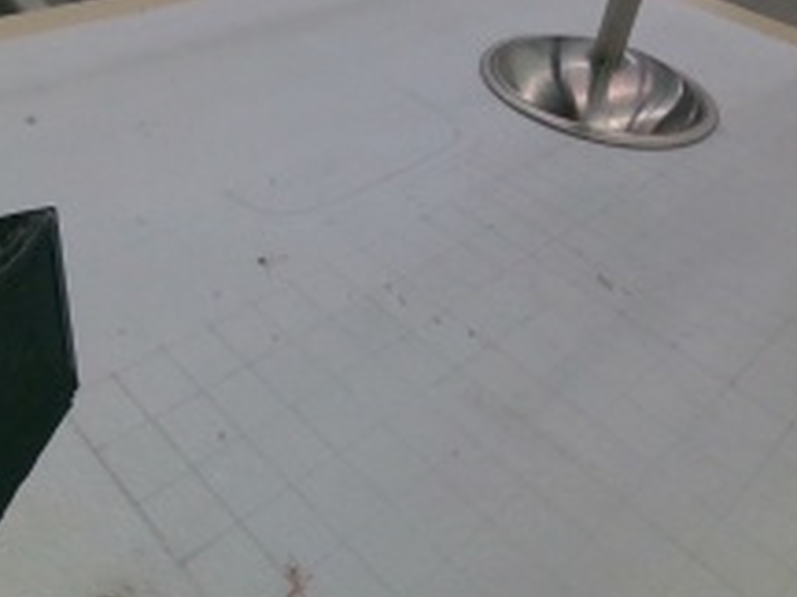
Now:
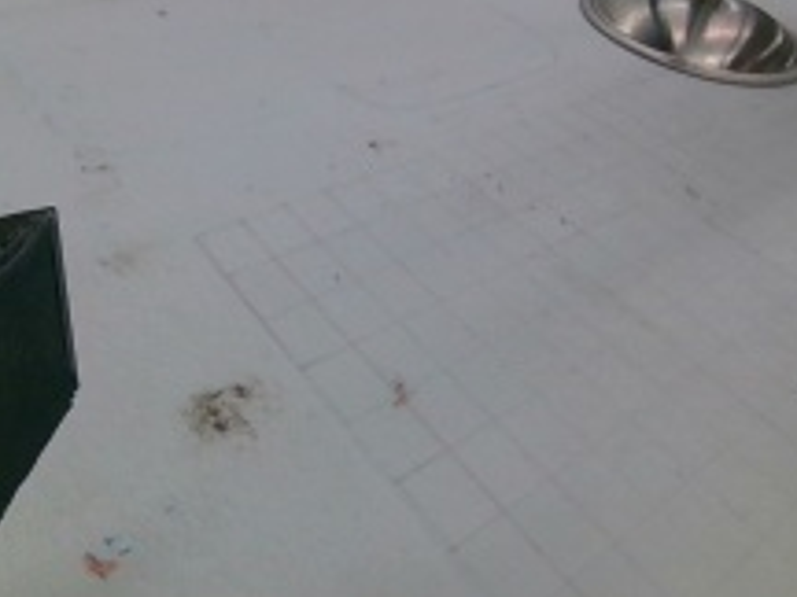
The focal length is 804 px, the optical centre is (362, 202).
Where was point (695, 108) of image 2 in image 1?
[602, 181]
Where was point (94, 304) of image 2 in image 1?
out of view
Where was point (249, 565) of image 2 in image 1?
out of view
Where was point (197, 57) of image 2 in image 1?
[68, 171]
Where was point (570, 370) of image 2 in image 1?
[483, 523]
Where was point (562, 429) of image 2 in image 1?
out of view
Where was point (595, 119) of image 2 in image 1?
[501, 205]
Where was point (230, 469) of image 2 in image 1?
out of view
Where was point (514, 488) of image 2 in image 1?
out of view
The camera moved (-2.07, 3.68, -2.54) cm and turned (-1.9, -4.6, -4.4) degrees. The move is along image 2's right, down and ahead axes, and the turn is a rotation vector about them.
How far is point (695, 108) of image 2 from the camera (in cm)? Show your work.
Match in image 1: (602, 181)
Lens distortion: small
Without the rotation = (602, 181) rotated by (1.9, 4.6, 4.4) degrees = (676, 175)
Disparity in y = 175 - 108 = 67 px
Pixels from centre = 175 - 202 = -27 px
Depth = (focal length * move down - pixels from centre * move ahead) / disparity = (804 * 3.68 - (-27) * (-2.54)) / 67 = (2958.72 - 68.58) / 67 = 2890.14 / 67 = 43.1 cm
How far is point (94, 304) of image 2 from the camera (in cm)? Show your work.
Match in image 1: out of view, so can't triangulate
Depth ≈ 26.2 cm
